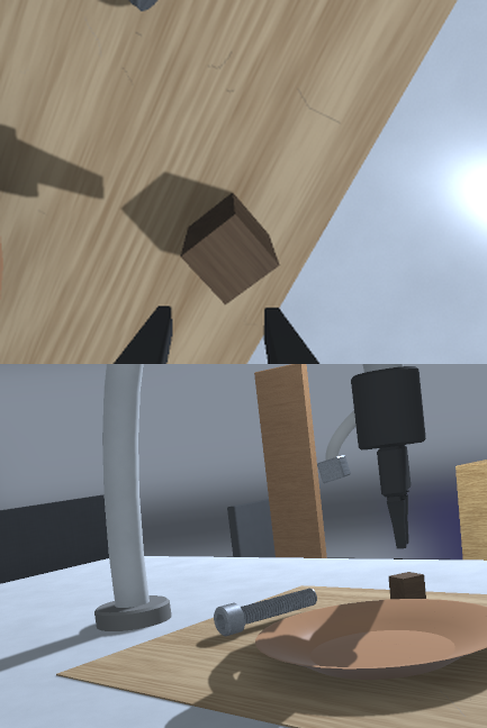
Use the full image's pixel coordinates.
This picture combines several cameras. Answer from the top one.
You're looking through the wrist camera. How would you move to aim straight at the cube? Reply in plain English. Needs 4 mm right and 6 mm up to point at the cube.
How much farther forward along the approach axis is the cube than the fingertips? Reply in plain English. 33 mm in the pointing direction.
